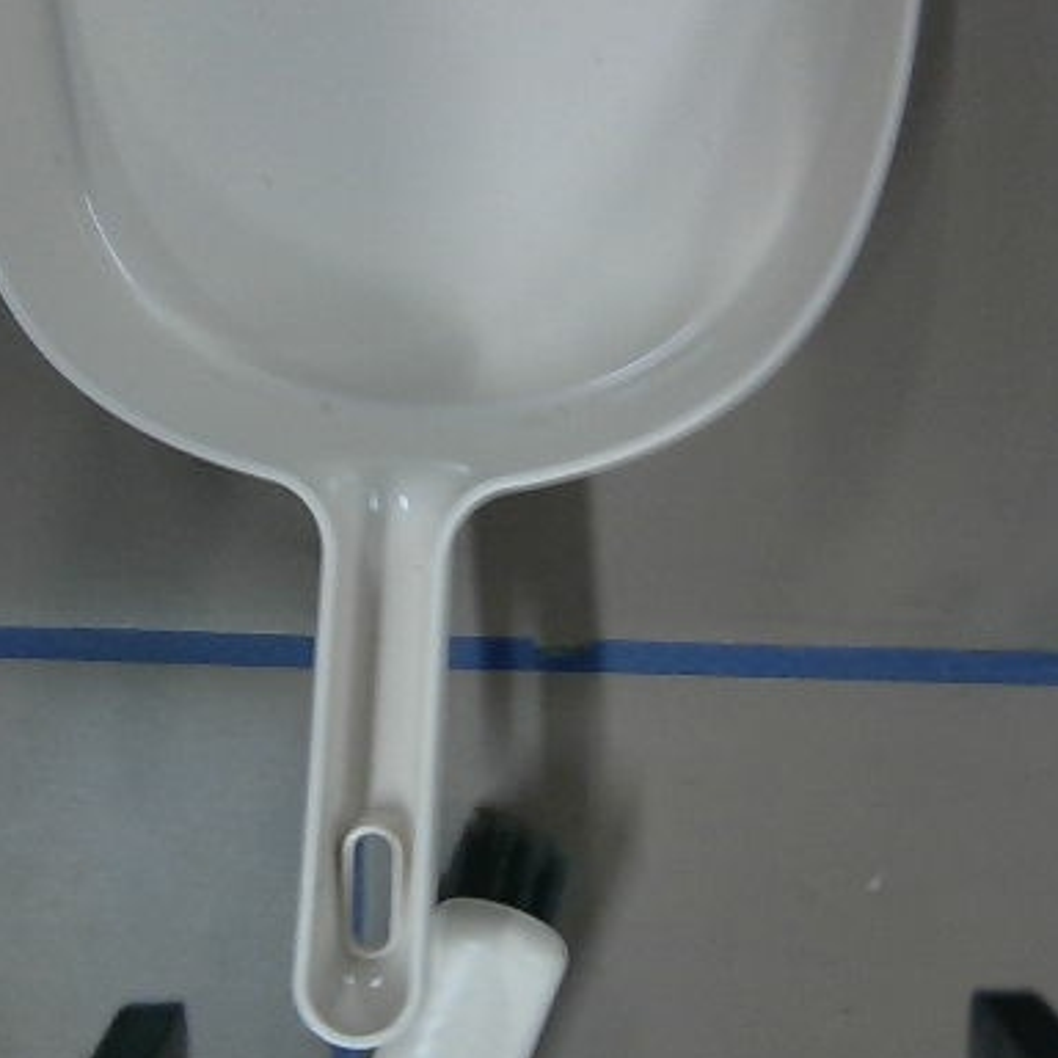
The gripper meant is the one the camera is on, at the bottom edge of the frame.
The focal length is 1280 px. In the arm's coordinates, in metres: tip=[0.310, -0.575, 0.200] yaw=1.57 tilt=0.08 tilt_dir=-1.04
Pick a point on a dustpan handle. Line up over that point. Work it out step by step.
Dustpan handle: at (367, 902)
Where the gripper would land: (575, 664)
Offset right in the picture ~ -0.051 m
Offset up in the picture ~ -0.045 m
Picture right, in the arm's axes = (cos(yaw), sin(yaw)) = (cos(1.57), sin(1.57)) = (0.001, 1.000)
Picture up, in the arm's axes = (-sin(yaw), cos(yaw)) = (-1.000, 0.001)
Move = offset right * picture right + offset up * picture up = -0.051 * (0.001, 1.000) + (-0.045) * (-1.000, 0.001) = (0.045, -0.051) m
New position = tip + move = (0.310, -0.575) + (0.045, -0.051) = (0.355, -0.626) m
Distance to move = sqrt(0.045**2 + (-0.051)**2) = 0.068 m
Lined up before the move (within 0.02 m)? 0.068 >= 0.02, so no
